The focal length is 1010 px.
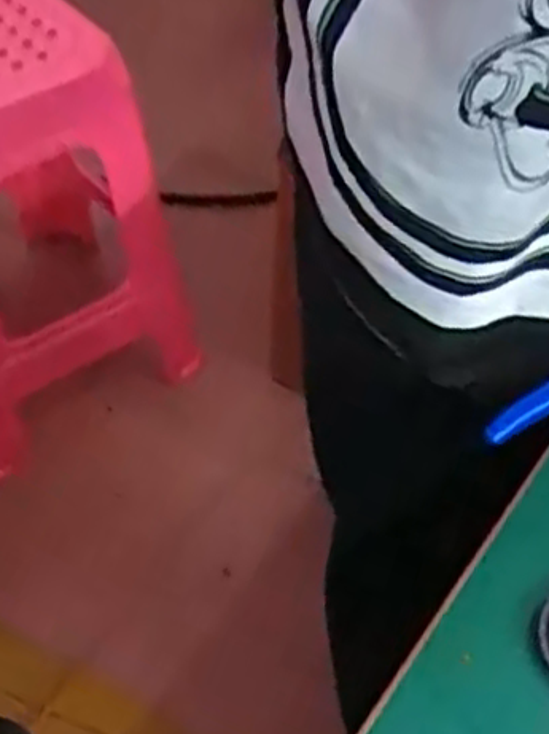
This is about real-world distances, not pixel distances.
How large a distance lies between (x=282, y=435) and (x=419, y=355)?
3.018ft

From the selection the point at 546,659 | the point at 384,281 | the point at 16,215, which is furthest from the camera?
the point at 16,215

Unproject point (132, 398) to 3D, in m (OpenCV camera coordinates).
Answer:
(-0.202, 0.049, 1.468)

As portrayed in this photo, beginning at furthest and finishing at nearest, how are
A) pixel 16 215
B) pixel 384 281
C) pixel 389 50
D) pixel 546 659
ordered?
pixel 16 215, pixel 384 281, pixel 389 50, pixel 546 659

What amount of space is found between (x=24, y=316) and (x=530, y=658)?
4.407 feet

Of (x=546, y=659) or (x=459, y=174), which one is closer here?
(x=546, y=659)

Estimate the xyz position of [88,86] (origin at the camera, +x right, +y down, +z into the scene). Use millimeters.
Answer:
(-198, -292, 1149)

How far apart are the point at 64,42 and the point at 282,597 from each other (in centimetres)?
75.4

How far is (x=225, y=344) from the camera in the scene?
1.47 meters

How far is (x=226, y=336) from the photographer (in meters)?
1.47

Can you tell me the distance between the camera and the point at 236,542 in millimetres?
1440

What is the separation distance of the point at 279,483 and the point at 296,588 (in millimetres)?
152

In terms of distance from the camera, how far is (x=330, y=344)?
0.62 m

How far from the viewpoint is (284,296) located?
143.8 cm

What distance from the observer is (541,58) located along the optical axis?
382mm

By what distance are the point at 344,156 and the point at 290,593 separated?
1.03 meters

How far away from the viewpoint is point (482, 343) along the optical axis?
51.5 centimetres

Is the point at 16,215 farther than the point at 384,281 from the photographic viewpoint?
Yes

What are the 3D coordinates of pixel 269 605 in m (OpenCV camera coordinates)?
(-0.007, 0.343, 1.421)

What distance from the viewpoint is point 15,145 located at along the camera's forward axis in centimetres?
112.2

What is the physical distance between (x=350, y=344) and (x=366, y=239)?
111 mm

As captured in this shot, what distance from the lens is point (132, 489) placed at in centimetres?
147.1

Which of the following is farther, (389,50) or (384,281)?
(384,281)
